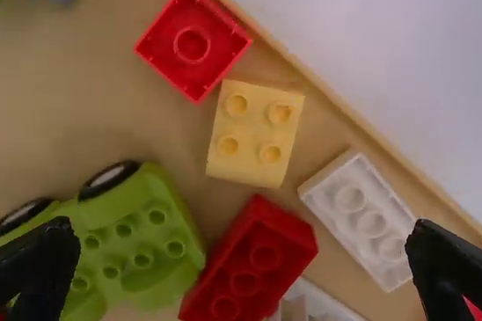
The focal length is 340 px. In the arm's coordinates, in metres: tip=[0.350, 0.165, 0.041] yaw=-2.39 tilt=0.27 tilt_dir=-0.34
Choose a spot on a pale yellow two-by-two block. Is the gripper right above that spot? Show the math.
Pale yellow two-by-two block: pixel (254, 133)
Spot straight below the gripper: (255, 175)
Offset right in the picture ≈ 0.000 m
Offset up in the picture ≈ 0.018 m
Picture right, in the arm's axes = (cos(yaw), sin(yaw)) = (cos(-2.39), sin(-2.39)) = (-0.731, -0.683)
Picture up, in the arm's axes = (-sin(yaw), cos(yaw)) = (0.683, -0.731)
Move = offset right × picture right + offset up × picture up = 0.000 × (-0.731, -0.683) + 0.018 × (0.683, -0.731) = (0.012, -0.013) m
Target = tip + move = (0.350, 0.165) + (0.012, -0.013) = (0.362, 0.152) m
Distance to move = √(0.012² + (-0.013)²) = 0.018 m
Lined up (within 0.02 m)? 0.018 < 0.02, so yes
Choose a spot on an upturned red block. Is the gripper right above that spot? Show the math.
Upturned red block: pixel (193, 43)
Spot straight below the gripper: (255, 175)
Offset right in the picture ≈ -0.022 m
Offset up in the picture ≈ 0.052 m
Picture right, in the arm's axes = (cos(yaw), sin(yaw)) = (cos(-2.39), sin(-2.39)) = (-0.731, -0.683)
Picture up, in the arm's axes = (-sin(yaw), cos(yaw)) = (0.683, -0.731)
Move = offset right × picture right + offset up × picture up = -0.022 × (-0.731, -0.683) + 0.052 × (0.683, -0.731) = (0.052, -0.023) m
Target = tip + move = (0.350, 0.165) + (0.052, -0.023) = (0.402, 0.142) m
Distance to move = √(0.052² + (-0.023)²) = 0.057 m
Lined up (within 0.02 m)? 0.057 ≥ 0.02, so no
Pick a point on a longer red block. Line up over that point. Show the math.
Longer red block: pixel (254, 262)
Spot straight below the gripper: (255, 175)
Offset right in the picture ≈ 0.000 m
Offset up in the picture ≈ -0.040 m
Picture right, in the arm's axes = (cos(yaw), sin(yaw)) = (cos(-2.39), sin(-2.39)) = (-0.731, -0.683)
Picture up, in the arm's axes = (-sin(yaw), cos(yaw)) = (0.683, -0.731)
Move = offset right × picture right + offset up × picture up = 0.000 × (-0.731, -0.683) + (-0.040) × (0.683, -0.731) = (-0.027, 0.029) m
Target = tip + move = (0.350, 0.165) + (-0.027, 0.029) = (0.323, 0.194) m
Distance to move = √((-0.027)² + 0.029²) = 0.040 m
Already lined up (within 0.02 m)? 0.040 ≥ 0.02, so no
